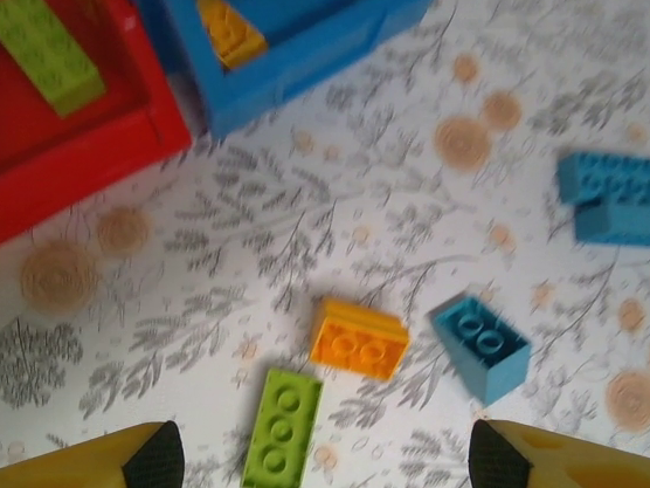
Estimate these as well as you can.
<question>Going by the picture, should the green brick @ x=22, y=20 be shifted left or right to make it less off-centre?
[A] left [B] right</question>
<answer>[B] right</answer>
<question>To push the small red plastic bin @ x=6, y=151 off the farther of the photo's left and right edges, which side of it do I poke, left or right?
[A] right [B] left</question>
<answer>[B] left</answer>
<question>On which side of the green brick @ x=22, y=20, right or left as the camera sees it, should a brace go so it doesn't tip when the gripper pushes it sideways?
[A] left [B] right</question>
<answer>[A] left</answer>
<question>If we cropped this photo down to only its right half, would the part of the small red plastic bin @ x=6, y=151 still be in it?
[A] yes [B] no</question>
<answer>[B] no</answer>
